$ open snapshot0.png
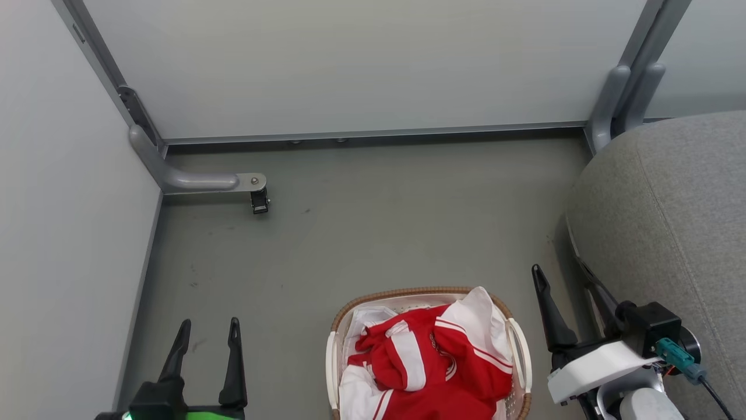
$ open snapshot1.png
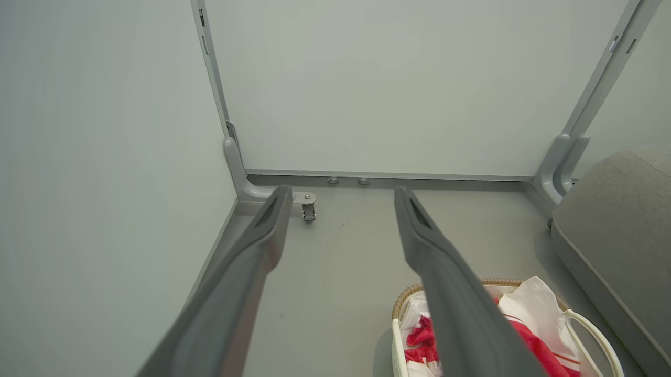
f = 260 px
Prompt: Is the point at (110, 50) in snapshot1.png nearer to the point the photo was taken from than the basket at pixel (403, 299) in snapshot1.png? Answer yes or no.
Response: Yes

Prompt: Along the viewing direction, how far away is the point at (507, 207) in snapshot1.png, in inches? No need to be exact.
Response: 30 inches

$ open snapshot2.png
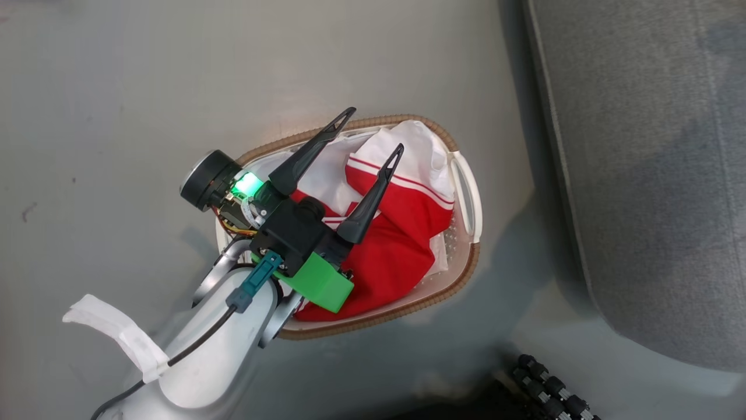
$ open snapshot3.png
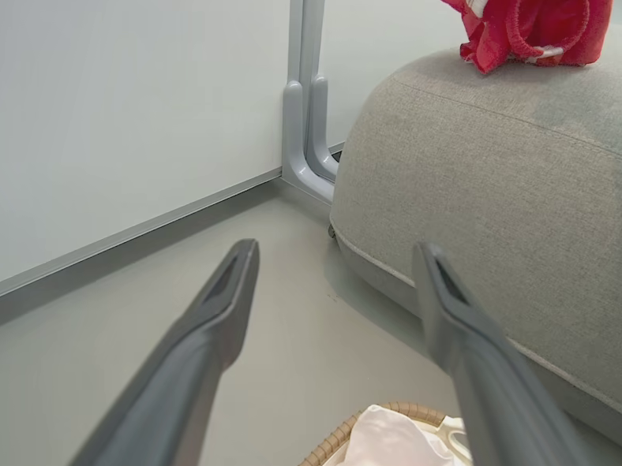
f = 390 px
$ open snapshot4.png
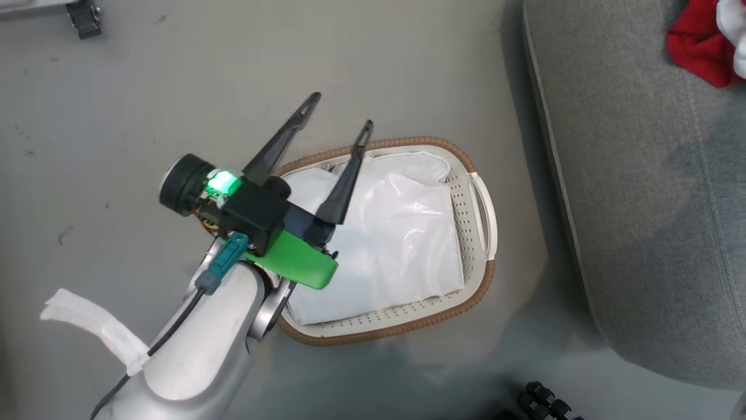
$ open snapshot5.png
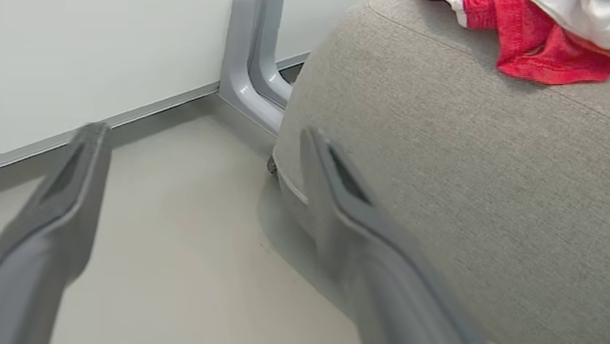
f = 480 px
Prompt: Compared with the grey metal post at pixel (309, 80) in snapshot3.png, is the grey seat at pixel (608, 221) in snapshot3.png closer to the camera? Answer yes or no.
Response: Yes

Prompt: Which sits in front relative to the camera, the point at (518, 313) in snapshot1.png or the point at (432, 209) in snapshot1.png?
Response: The point at (518, 313) in snapshot1.png

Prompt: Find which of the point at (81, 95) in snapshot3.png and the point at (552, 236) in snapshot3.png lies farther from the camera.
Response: The point at (81, 95) in snapshot3.png

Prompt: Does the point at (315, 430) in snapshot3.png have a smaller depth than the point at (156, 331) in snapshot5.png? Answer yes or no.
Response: Yes

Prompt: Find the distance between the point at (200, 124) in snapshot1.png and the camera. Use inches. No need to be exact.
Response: 18 inches

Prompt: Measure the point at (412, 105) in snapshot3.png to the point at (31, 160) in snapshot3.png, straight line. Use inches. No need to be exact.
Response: 16 inches

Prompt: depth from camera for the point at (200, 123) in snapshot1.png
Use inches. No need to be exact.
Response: 18 inches

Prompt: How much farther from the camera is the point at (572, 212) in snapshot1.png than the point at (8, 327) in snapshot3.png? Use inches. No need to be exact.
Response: 3 inches

